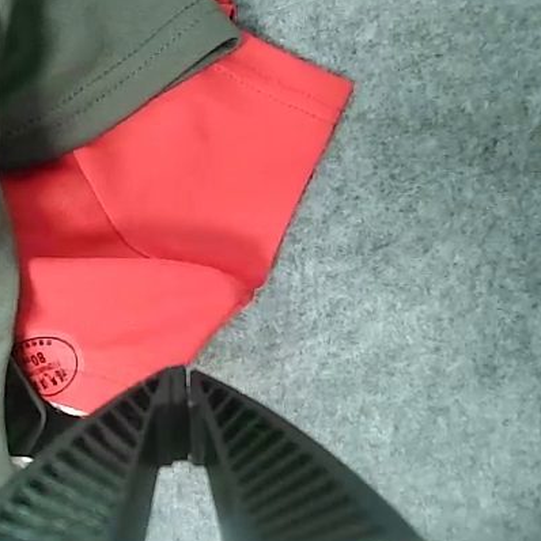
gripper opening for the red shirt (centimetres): 8.2
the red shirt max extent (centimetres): 13.4
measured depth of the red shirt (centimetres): 23.8
